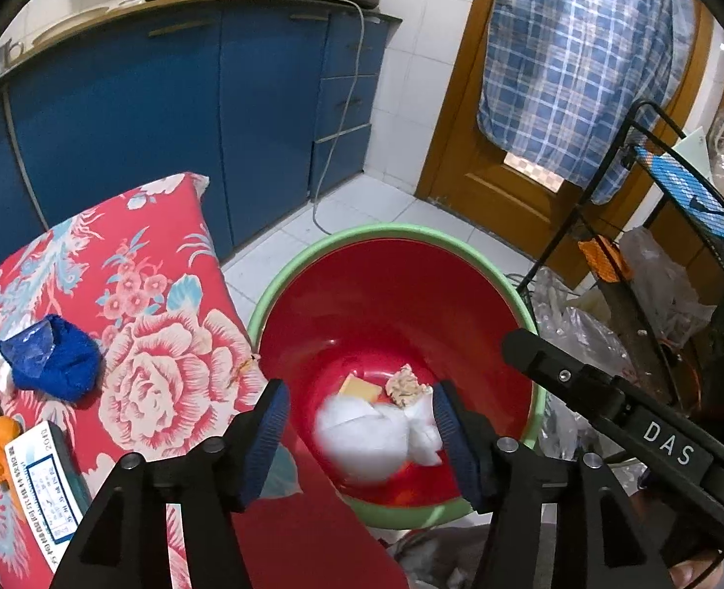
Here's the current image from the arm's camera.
Tell me if the surface at (354, 296) is beyond 220 millimetres from the camera. Reply YES or NO. YES
Quick one: depth of the red basin near (395, 305)? 355 millimetres
Less than 400 millimetres from the camera: is that where the surface at (388, 268) is? Reply YES or NO. YES
depth from camera for the surface at (603, 267) 383 millimetres
how far is it the surface at (222, 353) to the red basin near (395, 305) 228 millimetres
Compute the norm of the vector from the surface at (172, 438) to the surface at (603, 267). 577 millimetres
how far away is the surface at (222, 353) from the camera in this shot 163 millimetres
Can you tell me which is farther away, the surface at (276, 282) or the surface at (161, 341)? the surface at (276, 282)
